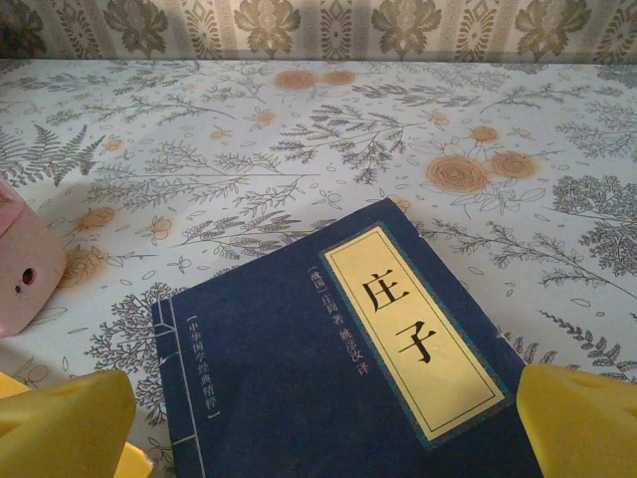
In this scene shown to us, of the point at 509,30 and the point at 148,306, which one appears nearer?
the point at 148,306

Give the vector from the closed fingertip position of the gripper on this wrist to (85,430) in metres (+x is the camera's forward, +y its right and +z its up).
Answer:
(-0.017, -0.048, -0.002)

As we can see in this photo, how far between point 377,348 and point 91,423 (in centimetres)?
10.4

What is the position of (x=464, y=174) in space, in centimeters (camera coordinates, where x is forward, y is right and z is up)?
(26.0, 9.6, 4.3)

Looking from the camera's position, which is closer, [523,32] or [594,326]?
[594,326]

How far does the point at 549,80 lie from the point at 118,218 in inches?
14.63

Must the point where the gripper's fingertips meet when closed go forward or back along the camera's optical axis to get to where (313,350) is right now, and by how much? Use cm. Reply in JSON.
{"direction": "forward", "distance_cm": 6.8}

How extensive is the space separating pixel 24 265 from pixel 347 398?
6.42 inches

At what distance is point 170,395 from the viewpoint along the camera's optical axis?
0.161m

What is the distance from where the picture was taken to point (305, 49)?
0.417 m

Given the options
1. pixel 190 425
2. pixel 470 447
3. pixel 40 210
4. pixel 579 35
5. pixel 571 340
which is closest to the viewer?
pixel 470 447

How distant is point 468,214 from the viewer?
235 millimetres

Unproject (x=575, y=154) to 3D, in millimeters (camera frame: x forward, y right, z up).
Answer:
(271, 180, 59)

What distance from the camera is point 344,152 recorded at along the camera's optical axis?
0.279 metres

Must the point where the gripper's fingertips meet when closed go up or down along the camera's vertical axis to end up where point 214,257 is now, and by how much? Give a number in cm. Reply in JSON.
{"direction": "up", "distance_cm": 2.5}

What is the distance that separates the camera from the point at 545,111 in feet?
1.023

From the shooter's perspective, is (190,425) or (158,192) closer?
(190,425)

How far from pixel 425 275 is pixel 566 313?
0.080 m

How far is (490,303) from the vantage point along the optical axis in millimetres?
193

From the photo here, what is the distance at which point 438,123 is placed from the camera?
302mm

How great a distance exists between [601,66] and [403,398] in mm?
388

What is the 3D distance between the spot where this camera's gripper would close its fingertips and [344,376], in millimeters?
62

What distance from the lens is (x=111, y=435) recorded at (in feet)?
0.280

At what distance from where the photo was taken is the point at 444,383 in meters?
0.143

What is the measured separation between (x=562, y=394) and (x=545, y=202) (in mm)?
194

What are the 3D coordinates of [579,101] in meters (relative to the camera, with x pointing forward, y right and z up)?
(0.320, 0.215, 0.114)

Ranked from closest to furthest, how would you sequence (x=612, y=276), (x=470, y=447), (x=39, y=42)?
(x=470, y=447) < (x=612, y=276) < (x=39, y=42)
